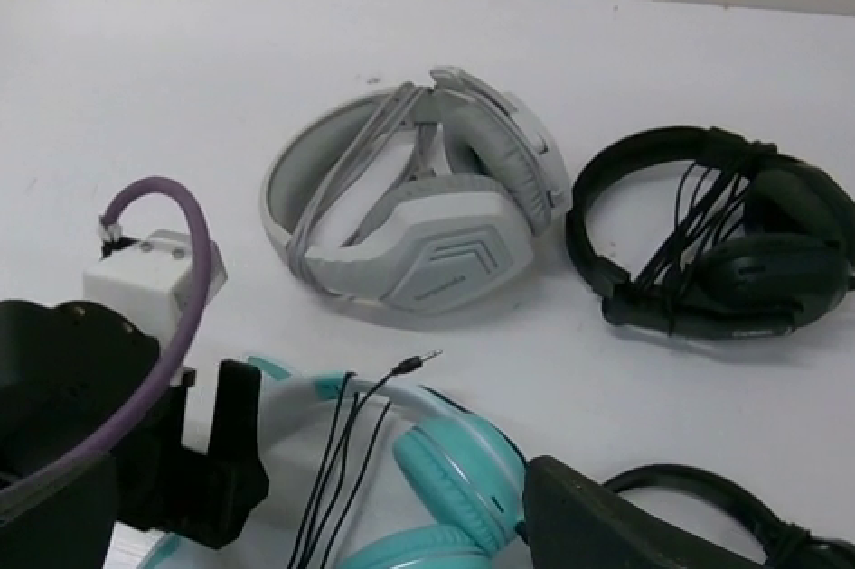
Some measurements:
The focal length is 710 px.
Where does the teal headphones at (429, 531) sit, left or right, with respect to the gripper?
right
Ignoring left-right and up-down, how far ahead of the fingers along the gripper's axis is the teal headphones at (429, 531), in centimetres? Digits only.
10.1
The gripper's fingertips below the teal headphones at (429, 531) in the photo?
no
